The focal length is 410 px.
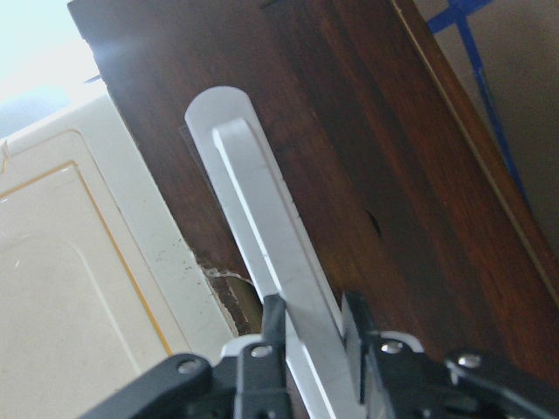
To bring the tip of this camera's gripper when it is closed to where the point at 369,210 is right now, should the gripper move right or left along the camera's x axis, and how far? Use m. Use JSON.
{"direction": "right", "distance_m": 0.040}

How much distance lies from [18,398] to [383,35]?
0.315 m

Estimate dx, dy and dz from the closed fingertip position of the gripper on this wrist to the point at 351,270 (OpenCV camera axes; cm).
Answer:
(2.8, -0.1, 8.8)

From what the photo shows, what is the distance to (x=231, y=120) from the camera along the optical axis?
15.8 cm

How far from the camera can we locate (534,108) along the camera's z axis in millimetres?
215

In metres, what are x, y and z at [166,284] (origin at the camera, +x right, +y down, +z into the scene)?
(-0.072, 0.046, 0.247)

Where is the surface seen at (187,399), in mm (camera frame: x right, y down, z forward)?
(-23, 45, 96)

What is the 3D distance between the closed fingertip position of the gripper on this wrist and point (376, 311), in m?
0.100

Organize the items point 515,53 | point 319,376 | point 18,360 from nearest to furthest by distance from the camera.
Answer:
point 319,376, point 515,53, point 18,360

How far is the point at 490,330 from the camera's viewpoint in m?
0.250

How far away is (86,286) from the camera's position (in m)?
0.246

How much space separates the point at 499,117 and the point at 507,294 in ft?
0.356

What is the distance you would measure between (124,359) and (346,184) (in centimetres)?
17.0

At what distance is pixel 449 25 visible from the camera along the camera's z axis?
24.2 cm

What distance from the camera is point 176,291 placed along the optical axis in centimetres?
24.7

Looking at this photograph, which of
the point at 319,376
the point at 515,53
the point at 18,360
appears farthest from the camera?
the point at 18,360

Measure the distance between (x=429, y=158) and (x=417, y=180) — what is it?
0.016 metres

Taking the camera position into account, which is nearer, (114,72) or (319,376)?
(319,376)

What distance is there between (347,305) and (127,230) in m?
0.160

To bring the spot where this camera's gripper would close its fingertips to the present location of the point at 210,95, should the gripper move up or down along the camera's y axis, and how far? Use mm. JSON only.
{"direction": "up", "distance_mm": 82}

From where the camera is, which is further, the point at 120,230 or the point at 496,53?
the point at 120,230

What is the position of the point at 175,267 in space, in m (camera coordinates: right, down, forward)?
(-0.067, 0.036, 0.247)

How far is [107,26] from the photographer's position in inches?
9.77

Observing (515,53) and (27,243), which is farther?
(27,243)

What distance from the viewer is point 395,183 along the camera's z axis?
25.3 centimetres

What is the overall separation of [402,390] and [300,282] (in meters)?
0.062

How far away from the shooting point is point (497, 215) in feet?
0.837
